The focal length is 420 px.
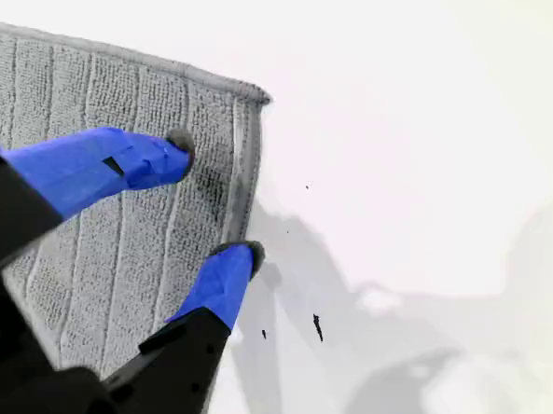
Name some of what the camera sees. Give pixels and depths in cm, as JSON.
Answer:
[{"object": "flat cloth", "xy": [89, 82], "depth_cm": 18.7}]

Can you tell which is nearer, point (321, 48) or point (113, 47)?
point (321, 48)

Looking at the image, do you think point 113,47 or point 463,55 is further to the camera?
point 113,47

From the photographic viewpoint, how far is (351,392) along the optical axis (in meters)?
0.147

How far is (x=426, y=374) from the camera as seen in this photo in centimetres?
14.0

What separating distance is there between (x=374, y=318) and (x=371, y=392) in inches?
1.04

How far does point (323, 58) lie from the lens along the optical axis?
14.3 centimetres

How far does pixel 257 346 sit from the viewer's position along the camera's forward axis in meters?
0.162

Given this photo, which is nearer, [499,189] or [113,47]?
[499,189]

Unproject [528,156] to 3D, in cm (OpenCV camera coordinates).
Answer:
(7.3, -1.5, 12.2)

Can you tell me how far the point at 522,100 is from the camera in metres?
0.121

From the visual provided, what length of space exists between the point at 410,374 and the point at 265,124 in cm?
10.0

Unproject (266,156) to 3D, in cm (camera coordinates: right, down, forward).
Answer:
(-0.4, -1.9, 15.5)

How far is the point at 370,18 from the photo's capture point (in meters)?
0.135

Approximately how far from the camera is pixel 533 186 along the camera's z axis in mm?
122

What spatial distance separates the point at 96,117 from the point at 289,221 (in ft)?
0.329

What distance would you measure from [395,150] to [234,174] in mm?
60

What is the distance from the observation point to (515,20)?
0.120 m
